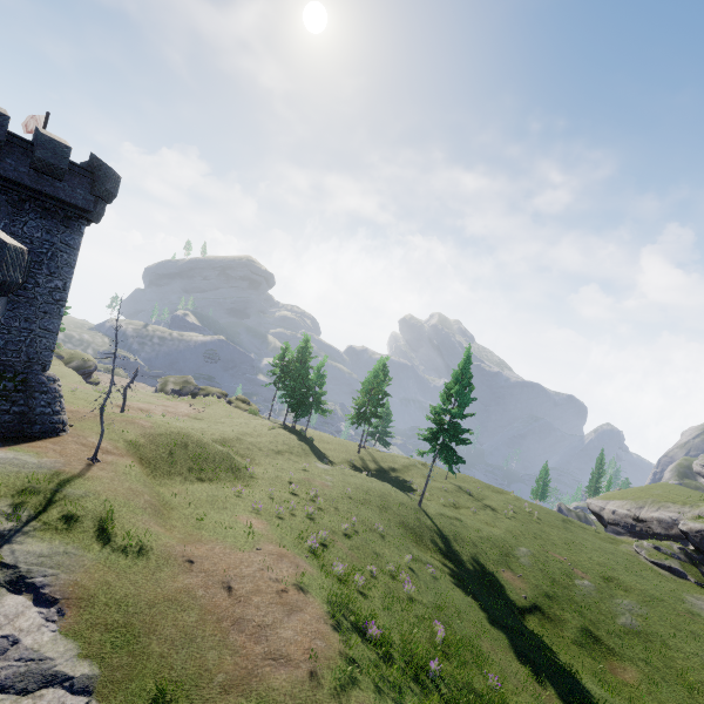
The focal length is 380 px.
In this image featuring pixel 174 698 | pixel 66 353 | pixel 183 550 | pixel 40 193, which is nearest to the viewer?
pixel 174 698

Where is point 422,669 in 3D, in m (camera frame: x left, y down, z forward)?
(-2.76, 12.41, 14.51)

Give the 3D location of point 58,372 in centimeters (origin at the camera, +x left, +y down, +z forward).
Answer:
(4256, 311, 5389)

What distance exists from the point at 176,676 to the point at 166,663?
19.6 inches

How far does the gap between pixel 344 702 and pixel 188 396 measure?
58187mm

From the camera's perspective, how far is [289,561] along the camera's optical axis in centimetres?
1674

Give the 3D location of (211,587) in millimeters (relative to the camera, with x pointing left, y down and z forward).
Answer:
(5114, 8606, 13528)

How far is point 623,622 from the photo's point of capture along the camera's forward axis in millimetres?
26931

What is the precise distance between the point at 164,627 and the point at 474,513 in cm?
3503

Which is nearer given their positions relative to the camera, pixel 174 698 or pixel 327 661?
pixel 174 698

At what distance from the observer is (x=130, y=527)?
15.2 m

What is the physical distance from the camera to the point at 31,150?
18.8m

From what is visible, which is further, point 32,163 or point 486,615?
point 486,615

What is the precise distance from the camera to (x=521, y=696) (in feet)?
56.1

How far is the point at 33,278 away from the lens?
2029cm

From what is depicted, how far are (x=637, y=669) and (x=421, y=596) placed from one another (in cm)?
1542

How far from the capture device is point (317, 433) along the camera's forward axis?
57397mm

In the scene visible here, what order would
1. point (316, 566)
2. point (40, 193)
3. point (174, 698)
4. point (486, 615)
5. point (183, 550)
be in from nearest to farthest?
point (174, 698)
point (183, 550)
point (316, 566)
point (40, 193)
point (486, 615)

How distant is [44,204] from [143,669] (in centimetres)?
2184

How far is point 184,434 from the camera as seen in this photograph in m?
27.5

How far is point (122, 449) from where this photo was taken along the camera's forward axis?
872 inches

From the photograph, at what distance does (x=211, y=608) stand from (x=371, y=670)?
18.5 feet

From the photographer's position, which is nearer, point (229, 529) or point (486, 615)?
point (229, 529)
